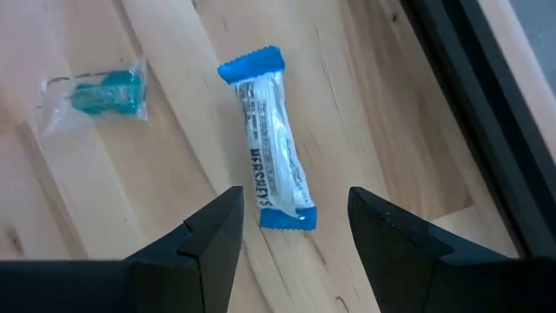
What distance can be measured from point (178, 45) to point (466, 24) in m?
0.146

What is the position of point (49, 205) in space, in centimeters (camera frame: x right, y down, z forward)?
(-14.9, 3.3, 18.4)

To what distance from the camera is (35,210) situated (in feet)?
0.609

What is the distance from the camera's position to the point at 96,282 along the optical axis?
0.115ft

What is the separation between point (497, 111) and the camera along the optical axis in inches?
4.95

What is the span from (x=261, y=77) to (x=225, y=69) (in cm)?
1.9

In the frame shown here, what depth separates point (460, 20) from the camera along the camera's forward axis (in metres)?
0.126

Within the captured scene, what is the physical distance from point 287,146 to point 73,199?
14.6cm

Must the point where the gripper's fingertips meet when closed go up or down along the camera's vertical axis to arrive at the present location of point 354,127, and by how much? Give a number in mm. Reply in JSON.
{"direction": "up", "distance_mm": 33}

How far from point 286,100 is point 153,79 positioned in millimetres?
80

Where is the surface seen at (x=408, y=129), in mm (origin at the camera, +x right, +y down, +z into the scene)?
(67, -13, 144)

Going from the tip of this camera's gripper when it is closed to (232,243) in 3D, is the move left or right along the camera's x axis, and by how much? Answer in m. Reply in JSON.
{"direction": "left", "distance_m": 0.024}

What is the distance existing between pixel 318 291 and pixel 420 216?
6.9 centimetres

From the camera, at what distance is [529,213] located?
4.99 inches

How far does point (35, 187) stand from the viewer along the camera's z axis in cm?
18.5

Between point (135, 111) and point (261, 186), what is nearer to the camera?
point (261, 186)

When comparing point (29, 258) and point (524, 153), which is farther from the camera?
point (29, 258)

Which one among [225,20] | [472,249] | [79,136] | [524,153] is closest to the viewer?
[472,249]

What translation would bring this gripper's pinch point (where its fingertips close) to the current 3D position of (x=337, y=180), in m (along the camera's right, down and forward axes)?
(0.022, -0.005, 0.042)

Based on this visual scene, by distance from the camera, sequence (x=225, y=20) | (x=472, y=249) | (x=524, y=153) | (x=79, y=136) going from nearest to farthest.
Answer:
(x=472, y=249), (x=524, y=153), (x=225, y=20), (x=79, y=136)

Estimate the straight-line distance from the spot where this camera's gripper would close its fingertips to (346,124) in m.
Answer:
0.059

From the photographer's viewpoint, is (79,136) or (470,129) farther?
(79,136)

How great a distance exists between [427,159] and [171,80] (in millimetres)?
147

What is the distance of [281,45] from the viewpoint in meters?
0.152

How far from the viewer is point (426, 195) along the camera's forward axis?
14.4 cm

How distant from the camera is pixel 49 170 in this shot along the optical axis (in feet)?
0.597

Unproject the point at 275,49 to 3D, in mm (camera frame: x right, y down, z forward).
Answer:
(0, -50, 135)
